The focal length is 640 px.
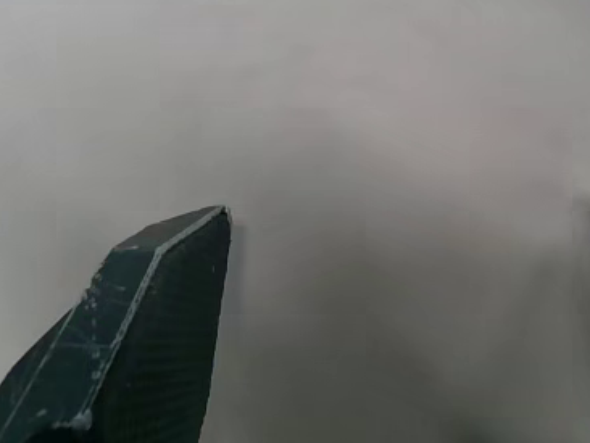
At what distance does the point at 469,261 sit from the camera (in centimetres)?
10.3

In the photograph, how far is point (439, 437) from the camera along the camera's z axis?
0.093 metres

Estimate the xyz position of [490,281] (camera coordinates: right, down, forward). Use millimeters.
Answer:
(32, 10, 101)

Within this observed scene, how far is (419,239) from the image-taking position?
0.107 m

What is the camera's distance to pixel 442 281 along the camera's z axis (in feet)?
0.337

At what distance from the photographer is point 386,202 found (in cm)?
11.1

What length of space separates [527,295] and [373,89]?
0.050 m

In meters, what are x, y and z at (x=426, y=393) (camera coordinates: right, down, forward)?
(0.020, 0.026, 0.096)

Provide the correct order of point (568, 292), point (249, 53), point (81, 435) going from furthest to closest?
point (249, 53)
point (568, 292)
point (81, 435)

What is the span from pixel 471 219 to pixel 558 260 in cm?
1.6

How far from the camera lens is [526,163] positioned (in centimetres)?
10.9

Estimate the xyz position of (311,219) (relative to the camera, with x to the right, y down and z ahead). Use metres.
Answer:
(0.003, 0.000, 0.113)

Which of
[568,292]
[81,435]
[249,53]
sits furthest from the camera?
[249,53]

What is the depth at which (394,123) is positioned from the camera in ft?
0.390

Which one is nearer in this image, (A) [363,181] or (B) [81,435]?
(B) [81,435]

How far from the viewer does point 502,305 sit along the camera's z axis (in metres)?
0.099

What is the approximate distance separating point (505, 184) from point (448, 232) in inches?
0.54

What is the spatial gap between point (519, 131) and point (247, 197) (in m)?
0.051

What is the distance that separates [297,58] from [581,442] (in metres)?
0.089

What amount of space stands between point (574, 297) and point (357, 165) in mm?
44

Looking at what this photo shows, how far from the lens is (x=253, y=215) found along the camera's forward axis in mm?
117

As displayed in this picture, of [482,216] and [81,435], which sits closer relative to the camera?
[81,435]
